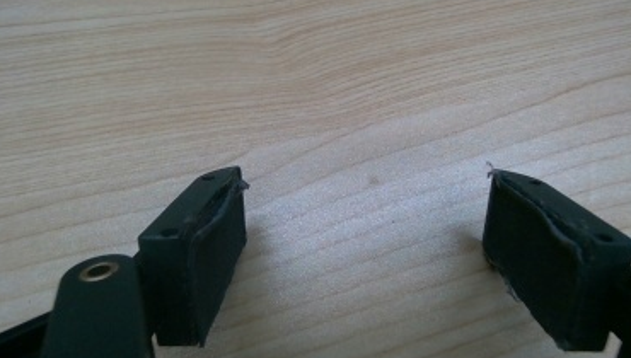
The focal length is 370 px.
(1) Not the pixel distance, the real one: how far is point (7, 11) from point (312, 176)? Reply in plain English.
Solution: Straight-line distance, point (7, 11) to point (312, 176): 15 cm.
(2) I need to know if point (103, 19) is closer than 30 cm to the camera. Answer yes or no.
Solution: yes
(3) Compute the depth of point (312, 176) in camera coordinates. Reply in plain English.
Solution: The z-distance from the camera to point (312, 176) is 12 cm.
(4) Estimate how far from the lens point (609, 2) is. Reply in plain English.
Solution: Along the camera's viewing axis, point (609, 2) is 16 cm out.
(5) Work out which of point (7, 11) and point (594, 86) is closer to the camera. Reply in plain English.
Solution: Comparing point (7, 11) and point (594, 86), the smaller distance from the camera belongs to point (594, 86).
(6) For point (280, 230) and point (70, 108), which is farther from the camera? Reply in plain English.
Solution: Depth comparison of point (280, 230) and point (70, 108): the farther is point (70, 108).
